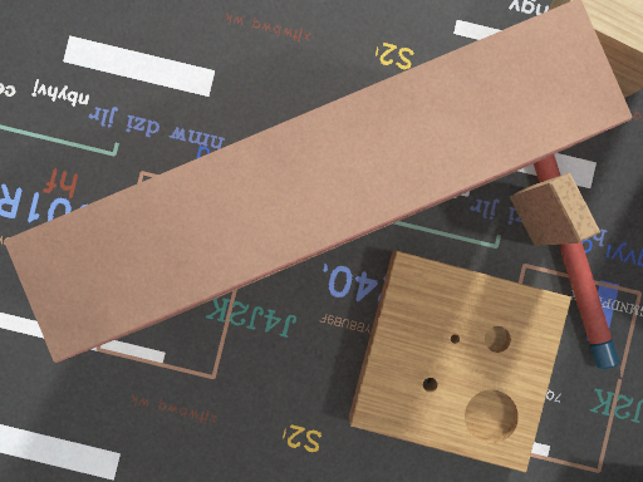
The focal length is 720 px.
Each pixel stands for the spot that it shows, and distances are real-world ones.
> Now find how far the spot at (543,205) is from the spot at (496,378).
about 8.0 cm
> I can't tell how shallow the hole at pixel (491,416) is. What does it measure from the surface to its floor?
about 0.7 cm
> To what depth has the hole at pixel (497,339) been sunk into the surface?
about 0.8 cm
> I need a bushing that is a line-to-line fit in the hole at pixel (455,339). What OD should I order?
about 0.4 cm
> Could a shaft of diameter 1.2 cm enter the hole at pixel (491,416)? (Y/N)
Y
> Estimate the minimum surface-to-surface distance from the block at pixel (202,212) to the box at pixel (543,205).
about 0.9 cm
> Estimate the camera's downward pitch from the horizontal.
about 89°
